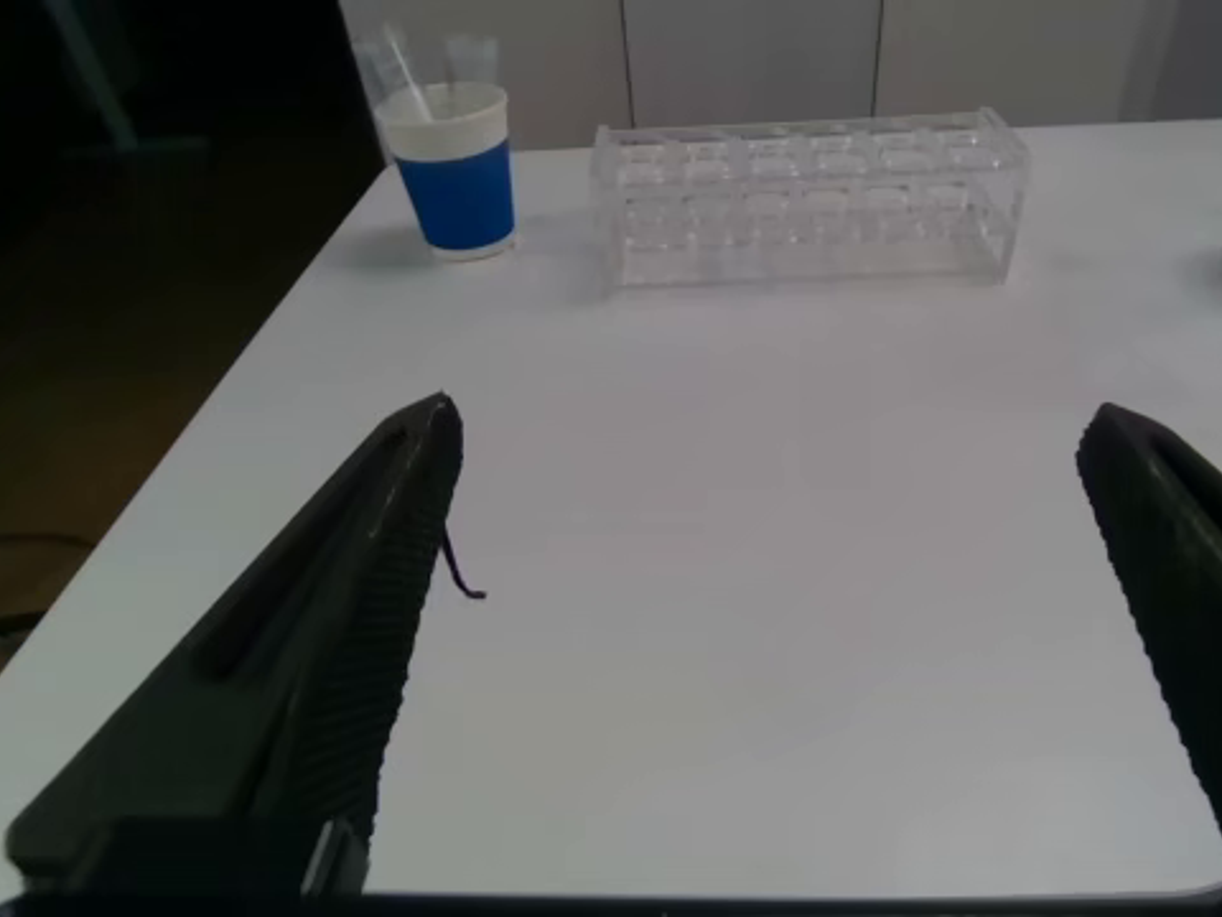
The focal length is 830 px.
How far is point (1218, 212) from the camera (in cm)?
53.2
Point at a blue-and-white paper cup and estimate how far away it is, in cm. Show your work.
Pixel: (449, 151)
Edge pixels: (439, 84), (450, 259)
Size in pixels = √((450 - 439)² + (259 - 84)²) = 175 px
Actual size ≈ 10.7 cm
Distance from the camera = focal length × actual size / size in pixels = 830 × 10.7 / 175 = 50.7 cm
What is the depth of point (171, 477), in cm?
38.5
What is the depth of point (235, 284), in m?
2.199
